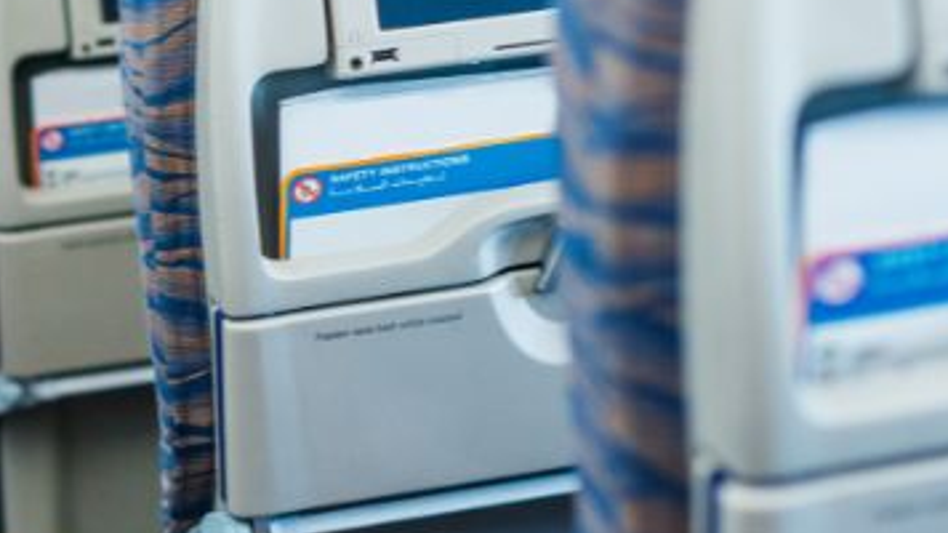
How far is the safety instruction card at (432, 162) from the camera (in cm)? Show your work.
Opposite edges: (280, 176), (557, 150)
Real size ≈ 22.2 cm
Size in the image = √((557 − 280)² + (176 − 150)²) = 278 px
Focal length ≈ 2030 px
Distance = focal length × real size / size in the image = 2030 × 22.2 / 278 = 162.1 cm
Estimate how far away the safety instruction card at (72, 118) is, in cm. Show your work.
Opposite edges: (78, 65), (78, 185)
Real size ≈ 13.7 cm
Size in the image = 185 − 65 = 120 px
Distance = focal length × real size / size in the image = 2030 × 13.7 / 120 = 231.8 cm
